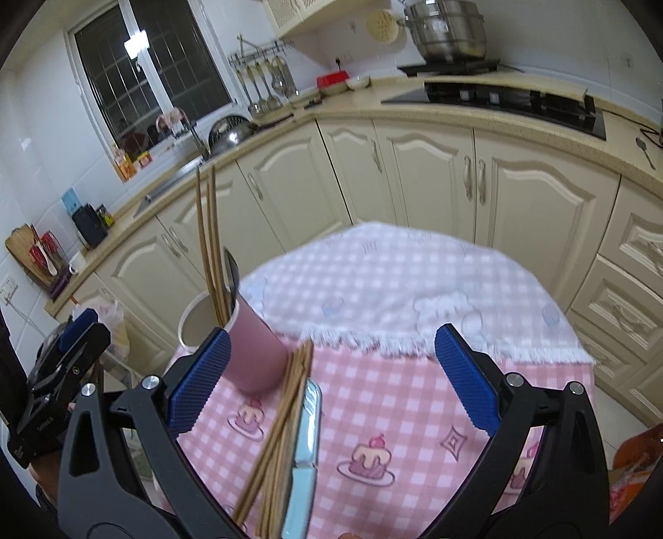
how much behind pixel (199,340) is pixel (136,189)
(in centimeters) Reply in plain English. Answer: My estimate is 97.4 cm.
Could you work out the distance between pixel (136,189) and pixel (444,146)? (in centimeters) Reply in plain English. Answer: About 166.1 cm.
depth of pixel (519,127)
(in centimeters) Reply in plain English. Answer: Looks like 40.9 cm.
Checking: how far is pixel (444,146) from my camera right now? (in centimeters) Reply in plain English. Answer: Roughly 65.4 cm.
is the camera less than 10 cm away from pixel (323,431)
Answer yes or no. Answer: No
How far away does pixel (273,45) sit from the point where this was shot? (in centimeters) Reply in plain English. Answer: It's about 124.7 cm away.
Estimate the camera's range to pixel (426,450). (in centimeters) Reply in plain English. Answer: Somewhere near 16.9 cm.
